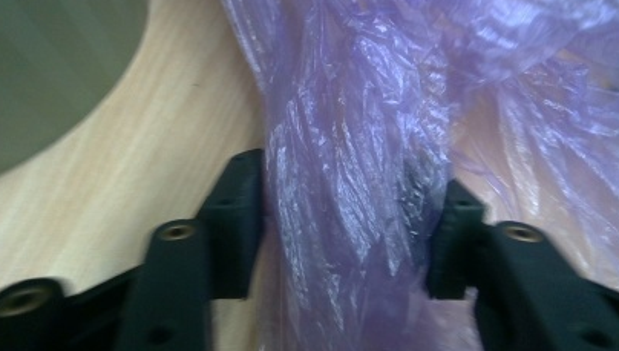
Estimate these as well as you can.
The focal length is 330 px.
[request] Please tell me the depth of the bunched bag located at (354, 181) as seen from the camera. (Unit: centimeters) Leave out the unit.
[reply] 9
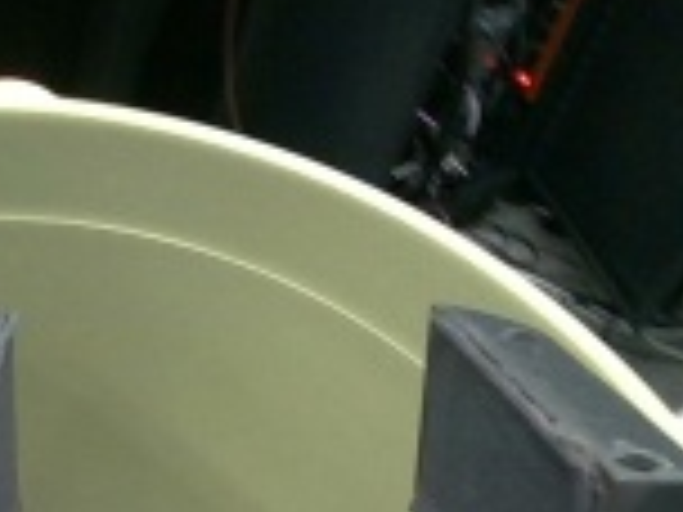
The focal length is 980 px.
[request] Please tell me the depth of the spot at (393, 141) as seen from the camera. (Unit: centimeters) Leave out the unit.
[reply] 170
